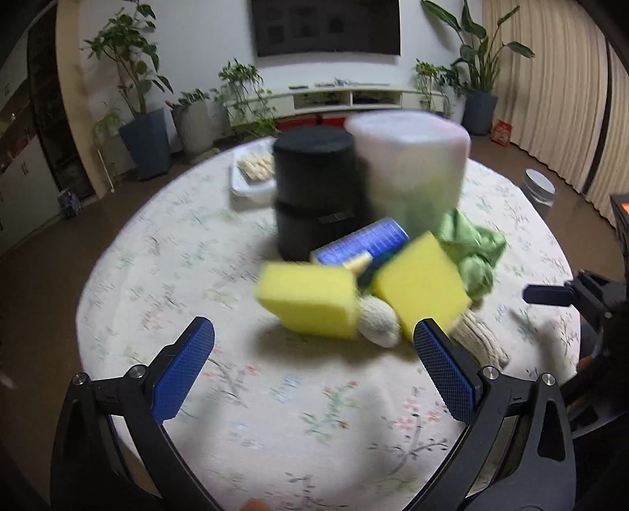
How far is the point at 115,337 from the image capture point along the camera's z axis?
0.169 metres

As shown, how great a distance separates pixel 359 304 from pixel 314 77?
2.220 m

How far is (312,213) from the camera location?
0.613ft

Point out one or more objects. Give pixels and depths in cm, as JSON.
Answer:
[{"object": "yellow sponge", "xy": [310, 300], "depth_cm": 12.5}]

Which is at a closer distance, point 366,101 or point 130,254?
point 130,254

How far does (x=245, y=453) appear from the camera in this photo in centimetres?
11.2

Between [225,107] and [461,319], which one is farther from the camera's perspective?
[225,107]

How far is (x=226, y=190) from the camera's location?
348 mm

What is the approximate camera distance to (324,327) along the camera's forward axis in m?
0.155

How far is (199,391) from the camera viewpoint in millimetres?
144

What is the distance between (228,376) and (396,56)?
2.651 metres

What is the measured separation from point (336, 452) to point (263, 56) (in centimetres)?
224.2

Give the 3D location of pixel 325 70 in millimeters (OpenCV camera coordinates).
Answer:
(115, -1587, 1707)

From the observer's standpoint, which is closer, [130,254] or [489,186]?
[130,254]

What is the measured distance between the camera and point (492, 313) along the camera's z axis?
17.0 cm

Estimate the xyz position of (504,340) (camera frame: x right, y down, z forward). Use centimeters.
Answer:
(16.5, 7.7, 14.9)

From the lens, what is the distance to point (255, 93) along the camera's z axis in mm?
1505

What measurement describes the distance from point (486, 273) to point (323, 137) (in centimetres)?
17.1
